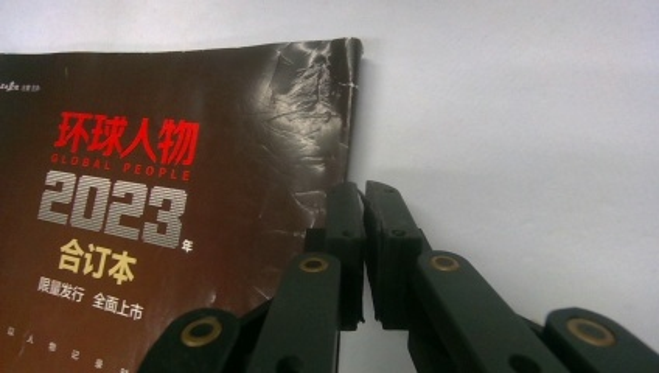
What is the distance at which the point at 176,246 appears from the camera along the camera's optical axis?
0.455ft

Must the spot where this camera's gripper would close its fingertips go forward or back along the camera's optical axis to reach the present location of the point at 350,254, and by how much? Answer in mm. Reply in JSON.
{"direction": "back", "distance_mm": 38}

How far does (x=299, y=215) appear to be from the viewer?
0.110 meters

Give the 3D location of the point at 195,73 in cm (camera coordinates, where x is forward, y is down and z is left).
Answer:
(14.9, -5.0, 5.9)

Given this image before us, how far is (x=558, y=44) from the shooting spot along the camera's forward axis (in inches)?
4.54

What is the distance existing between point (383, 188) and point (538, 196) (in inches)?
2.18

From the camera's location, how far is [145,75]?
0.509 feet

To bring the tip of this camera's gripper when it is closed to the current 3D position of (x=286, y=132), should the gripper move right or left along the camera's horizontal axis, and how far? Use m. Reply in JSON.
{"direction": "left", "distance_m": 0.024}

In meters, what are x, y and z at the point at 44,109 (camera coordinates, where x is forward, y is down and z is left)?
(0.165, -0.038, 0.140)

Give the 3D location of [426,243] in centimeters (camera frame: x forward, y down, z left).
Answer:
(7.7, 1.3, -2.2)

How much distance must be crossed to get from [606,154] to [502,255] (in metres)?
0.046

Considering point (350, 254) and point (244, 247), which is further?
point (244, 247)

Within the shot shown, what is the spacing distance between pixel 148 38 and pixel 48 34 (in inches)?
2.60

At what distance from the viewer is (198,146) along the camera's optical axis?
0.143 metres

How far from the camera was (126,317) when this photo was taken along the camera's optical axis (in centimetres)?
13.9

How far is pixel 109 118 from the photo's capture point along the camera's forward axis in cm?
15.5

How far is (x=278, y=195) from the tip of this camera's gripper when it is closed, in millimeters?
26

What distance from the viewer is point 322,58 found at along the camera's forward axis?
13.8 centimetres

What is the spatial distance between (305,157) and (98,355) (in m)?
0.121

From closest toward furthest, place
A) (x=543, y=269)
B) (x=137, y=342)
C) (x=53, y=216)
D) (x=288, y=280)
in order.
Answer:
(x=288, y=280) < (x=543, y=269) < (x=137, y=342) < (x=53, y=216)

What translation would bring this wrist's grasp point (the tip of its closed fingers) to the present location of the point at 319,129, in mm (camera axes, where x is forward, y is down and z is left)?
(8, -27, 12)

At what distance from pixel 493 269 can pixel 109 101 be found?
178 mm

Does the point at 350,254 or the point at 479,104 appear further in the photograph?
the point at 479,104

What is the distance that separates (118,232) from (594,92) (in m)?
0.188

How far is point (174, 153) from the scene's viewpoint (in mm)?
145

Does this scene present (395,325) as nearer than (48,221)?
Yes

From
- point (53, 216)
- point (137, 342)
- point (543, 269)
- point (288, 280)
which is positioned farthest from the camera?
point (53, 216)
